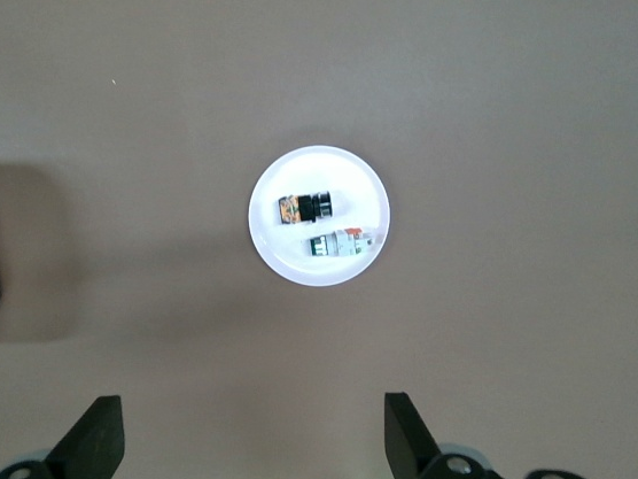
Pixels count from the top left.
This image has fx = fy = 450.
Q: What distance along the pointing axis separates the jaws from the orange switch, in m? A rough figure will do.
A: 0.43 meters
Q: How far sideways must you move the gripper to be aligned with the plate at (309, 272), in m? A rough figure will do.
A: 0.05 meters to the right
Q: The orange switch, left or right of the fingertips, and how much, in m? A rough figure will do.
A: 0.04 meters to the right
Q: Is the plate still farther away than 1.1 meters along the line the tool tip is pointing? (Y/N)
A: N
Q: How far above or below the gripper's pointing line is the orange switch in the wrist camera image, in m? A rough figure will do.
A: 0.05 meters up
